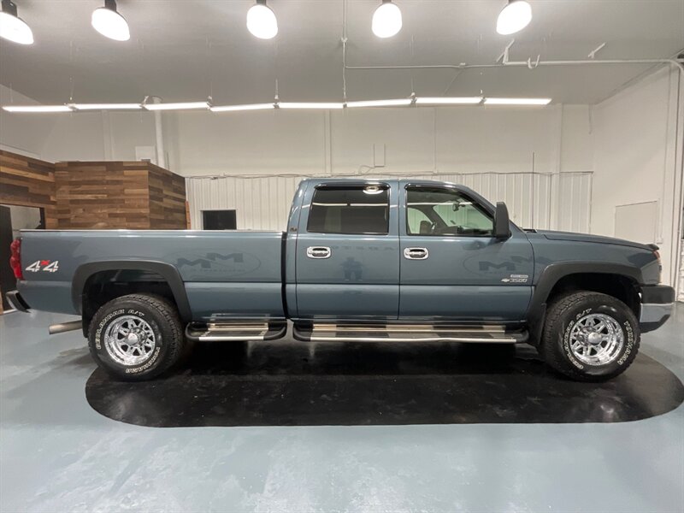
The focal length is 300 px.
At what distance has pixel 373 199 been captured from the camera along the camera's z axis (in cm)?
291

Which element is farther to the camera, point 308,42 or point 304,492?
point 308,42

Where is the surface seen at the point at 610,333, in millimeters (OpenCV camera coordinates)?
(2394, 683, 2717)

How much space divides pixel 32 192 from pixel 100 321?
5.51 m

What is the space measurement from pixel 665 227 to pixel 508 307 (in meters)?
5.95

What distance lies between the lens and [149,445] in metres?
1.98

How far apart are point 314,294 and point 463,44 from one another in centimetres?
528

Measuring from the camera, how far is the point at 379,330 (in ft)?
8.97

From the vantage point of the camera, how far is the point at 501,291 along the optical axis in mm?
2715

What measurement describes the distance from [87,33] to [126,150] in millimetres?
3496

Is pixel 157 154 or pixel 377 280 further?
pixel 157 154

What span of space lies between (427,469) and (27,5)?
283 inches

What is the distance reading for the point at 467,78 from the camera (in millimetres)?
6418

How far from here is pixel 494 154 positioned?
7.81m

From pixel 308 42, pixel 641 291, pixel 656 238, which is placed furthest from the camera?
pixel 656 238

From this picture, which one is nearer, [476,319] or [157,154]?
[476,319]

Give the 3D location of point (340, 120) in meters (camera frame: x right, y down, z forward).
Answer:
(-0.03, -3.49, 7.79)

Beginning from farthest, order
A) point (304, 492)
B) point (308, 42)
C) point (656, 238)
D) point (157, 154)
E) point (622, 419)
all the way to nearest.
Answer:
1. point (157, 154)
2. point (656, 238)
3. point (308, 42)
4. point (622, 419)
5. point (304, 492)

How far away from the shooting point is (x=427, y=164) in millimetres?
7867

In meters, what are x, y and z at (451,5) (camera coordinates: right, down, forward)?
(1.55, -3.57, 4.33)

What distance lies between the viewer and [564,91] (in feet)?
22.9

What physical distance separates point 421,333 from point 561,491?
1279mm

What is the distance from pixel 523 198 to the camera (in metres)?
7.77
